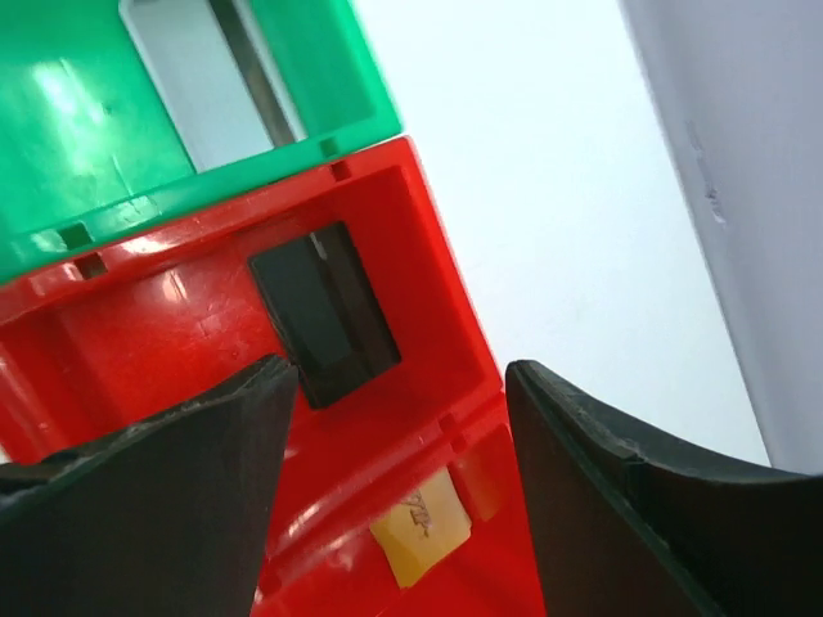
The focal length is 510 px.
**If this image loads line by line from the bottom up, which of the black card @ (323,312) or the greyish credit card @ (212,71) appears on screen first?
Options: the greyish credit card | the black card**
the black card

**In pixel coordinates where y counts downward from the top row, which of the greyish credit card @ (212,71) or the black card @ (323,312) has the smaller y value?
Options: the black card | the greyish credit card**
the greyish credit card

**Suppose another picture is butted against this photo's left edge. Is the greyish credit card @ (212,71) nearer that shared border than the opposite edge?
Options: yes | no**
yes

